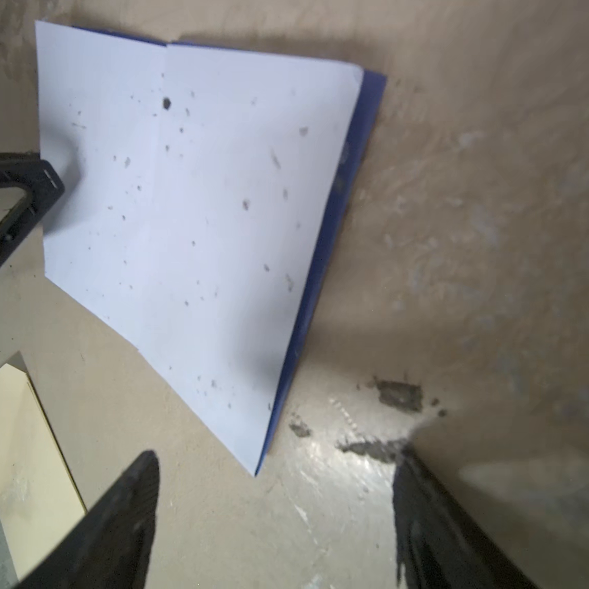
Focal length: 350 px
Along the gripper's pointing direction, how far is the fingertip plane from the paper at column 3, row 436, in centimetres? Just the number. 15.9
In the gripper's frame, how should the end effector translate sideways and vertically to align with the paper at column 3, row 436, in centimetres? left: 25.3 / down: 17.5
